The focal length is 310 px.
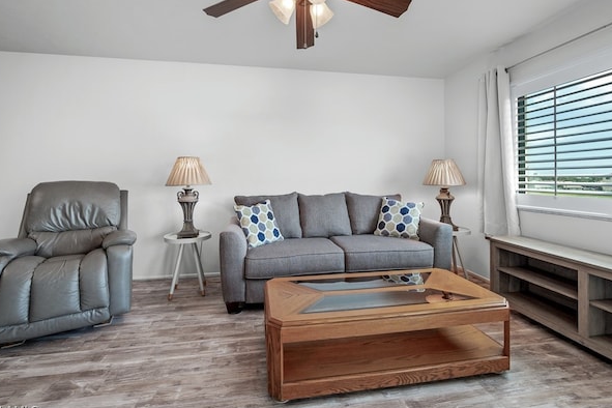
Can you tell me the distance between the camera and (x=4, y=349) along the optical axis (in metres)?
1.96

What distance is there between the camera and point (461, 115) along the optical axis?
12.3 feet

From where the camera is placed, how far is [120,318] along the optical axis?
7.96ft

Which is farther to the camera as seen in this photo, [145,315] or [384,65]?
[384,65]

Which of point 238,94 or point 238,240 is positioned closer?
point 238,240

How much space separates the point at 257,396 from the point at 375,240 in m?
1.73

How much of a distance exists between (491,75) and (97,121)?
13.4 feet

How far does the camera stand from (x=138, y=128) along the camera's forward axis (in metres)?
3.36

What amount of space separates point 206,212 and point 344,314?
247 cm

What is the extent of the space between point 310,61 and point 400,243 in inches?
86.4

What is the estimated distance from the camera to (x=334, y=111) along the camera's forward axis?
3.82 metres

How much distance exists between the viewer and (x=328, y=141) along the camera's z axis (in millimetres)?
3813

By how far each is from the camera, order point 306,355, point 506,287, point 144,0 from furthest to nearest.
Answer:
1. point 506,287
2. point 144,0
3. point 306,355

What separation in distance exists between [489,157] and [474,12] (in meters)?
1.30

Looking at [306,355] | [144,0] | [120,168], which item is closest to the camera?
[306,355]

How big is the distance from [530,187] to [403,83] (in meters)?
1.97

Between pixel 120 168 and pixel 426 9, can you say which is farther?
pixel 120 168

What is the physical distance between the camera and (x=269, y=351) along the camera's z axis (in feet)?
4.93

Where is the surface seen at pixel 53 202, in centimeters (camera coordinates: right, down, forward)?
(-216, -1, 258)

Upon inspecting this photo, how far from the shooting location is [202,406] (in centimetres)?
146

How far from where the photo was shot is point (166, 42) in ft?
9.54

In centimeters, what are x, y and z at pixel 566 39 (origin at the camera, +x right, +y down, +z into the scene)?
(203, -128, 245)

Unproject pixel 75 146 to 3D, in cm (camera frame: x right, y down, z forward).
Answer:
(-247, -61, 324)
